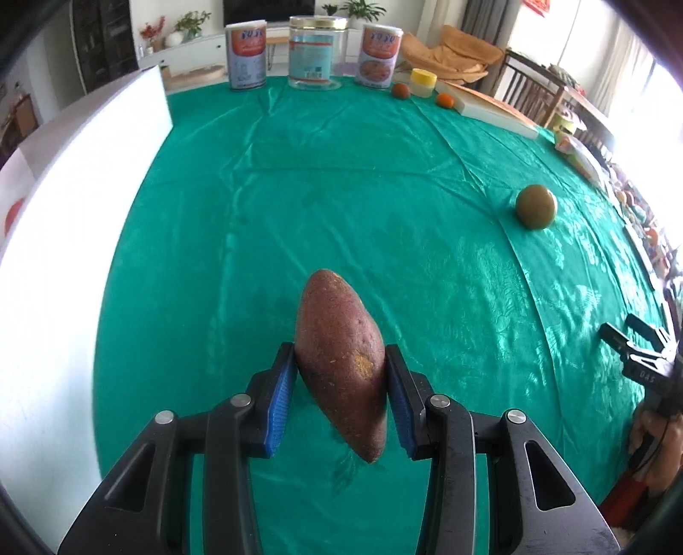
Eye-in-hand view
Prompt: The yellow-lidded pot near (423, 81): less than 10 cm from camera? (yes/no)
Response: no

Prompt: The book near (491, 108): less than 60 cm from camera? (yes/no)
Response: yes

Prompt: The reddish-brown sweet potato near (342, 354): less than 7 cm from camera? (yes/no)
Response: no

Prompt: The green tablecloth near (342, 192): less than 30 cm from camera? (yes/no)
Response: yes

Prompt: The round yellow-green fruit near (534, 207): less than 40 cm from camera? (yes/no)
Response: yes

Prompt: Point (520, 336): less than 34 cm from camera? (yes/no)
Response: yes

